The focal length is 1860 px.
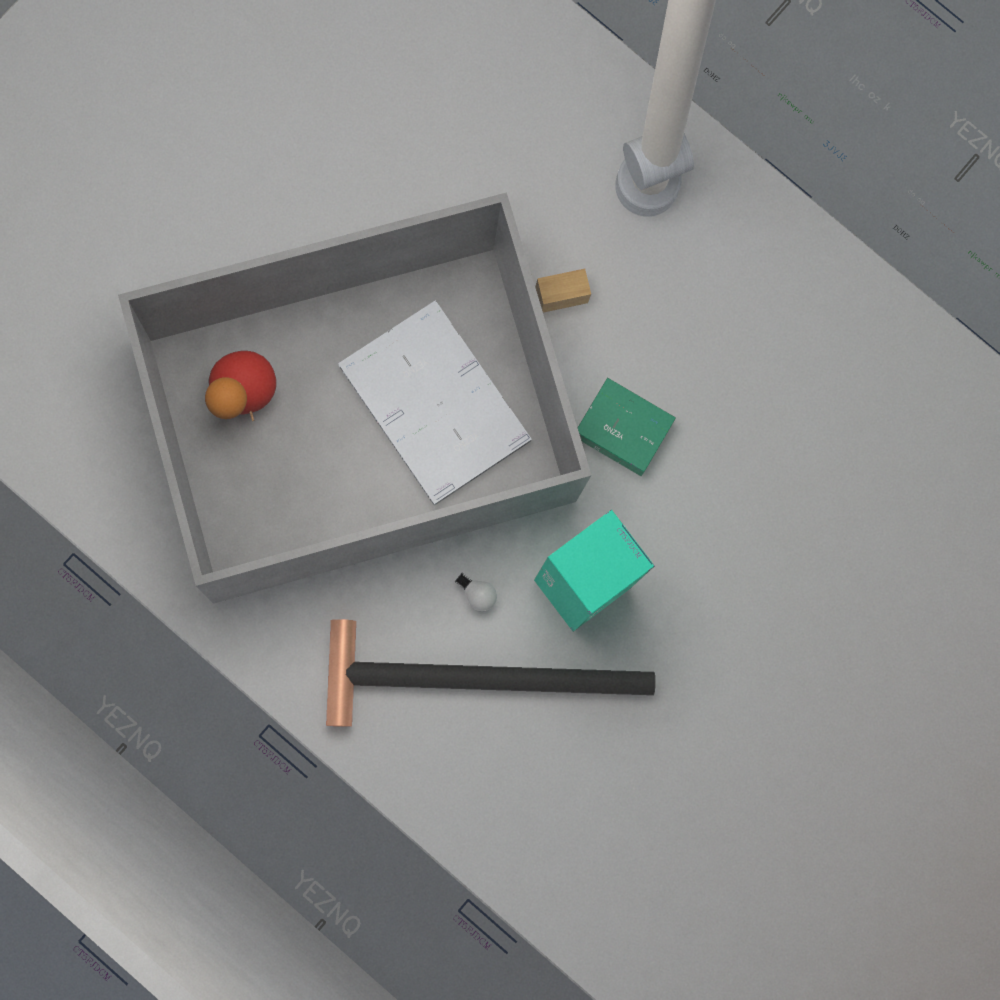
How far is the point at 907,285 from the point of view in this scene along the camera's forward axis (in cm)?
205.8

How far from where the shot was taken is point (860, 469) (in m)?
2.023

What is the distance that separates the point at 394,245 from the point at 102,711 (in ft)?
3.781

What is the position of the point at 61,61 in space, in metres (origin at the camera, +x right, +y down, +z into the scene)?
(-0.482, -0.482, 2.049)

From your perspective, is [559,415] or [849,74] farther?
[849,74]

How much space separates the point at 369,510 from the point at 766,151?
1.273m

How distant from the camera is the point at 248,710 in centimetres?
279.6

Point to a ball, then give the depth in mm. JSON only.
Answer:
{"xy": [225, 398], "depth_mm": 1891}

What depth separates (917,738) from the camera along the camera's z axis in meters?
1.980

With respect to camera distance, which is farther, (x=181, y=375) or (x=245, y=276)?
(x=181, y=375)

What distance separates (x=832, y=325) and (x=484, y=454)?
0.412m

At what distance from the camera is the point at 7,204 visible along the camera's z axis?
2021 mm

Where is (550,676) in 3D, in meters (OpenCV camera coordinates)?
(0.053, 0.184, 1.945)

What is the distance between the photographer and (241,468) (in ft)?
6.515

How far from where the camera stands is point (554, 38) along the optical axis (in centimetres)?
208.2

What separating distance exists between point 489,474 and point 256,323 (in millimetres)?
300

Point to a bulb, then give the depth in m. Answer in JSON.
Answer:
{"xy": [478, 593], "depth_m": 1.950}

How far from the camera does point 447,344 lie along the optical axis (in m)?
2.006

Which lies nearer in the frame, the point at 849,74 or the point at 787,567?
the point at 787,567
